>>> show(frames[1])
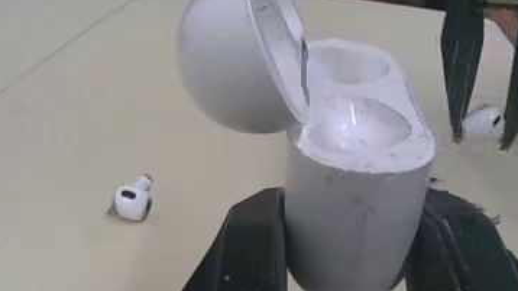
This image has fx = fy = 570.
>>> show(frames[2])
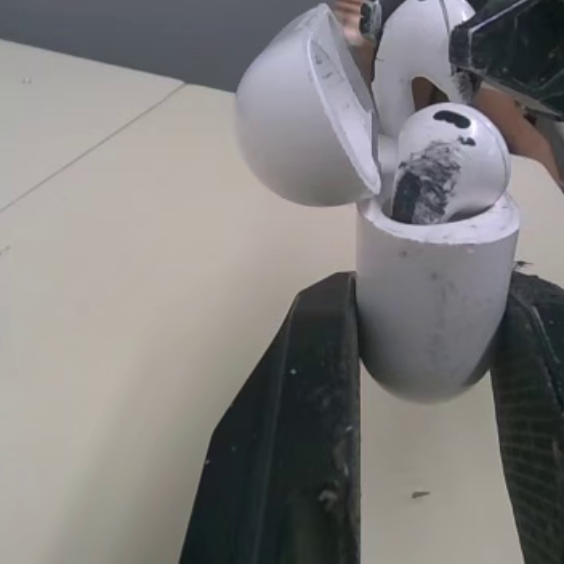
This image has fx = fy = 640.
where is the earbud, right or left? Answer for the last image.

right

